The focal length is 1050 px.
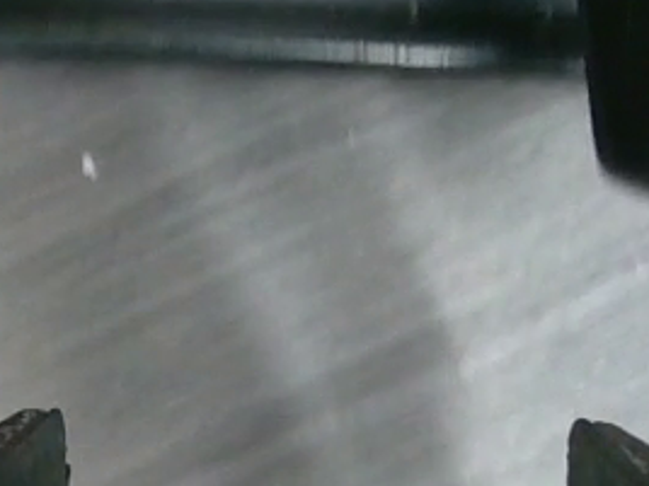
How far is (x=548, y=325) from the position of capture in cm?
20.4

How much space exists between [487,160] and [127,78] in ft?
0.229

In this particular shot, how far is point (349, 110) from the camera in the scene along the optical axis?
0.658ft

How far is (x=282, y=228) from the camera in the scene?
19.9 cm

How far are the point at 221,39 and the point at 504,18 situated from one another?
0.053 meters

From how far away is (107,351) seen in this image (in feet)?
0.645

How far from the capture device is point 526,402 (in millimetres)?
203

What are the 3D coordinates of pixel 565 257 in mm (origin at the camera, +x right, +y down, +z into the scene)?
(47, 3, 204)

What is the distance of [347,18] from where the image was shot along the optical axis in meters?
0.198

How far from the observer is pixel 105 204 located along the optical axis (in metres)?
0.197

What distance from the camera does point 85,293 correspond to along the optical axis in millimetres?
197

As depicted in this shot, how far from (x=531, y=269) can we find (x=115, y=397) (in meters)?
0.084

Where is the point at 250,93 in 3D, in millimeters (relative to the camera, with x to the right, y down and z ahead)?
(-14, -28, 199)

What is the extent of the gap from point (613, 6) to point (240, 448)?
10.4 cm

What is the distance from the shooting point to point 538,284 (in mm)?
204

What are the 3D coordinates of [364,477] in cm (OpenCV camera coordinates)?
(0.8, 4.6, 20.1)
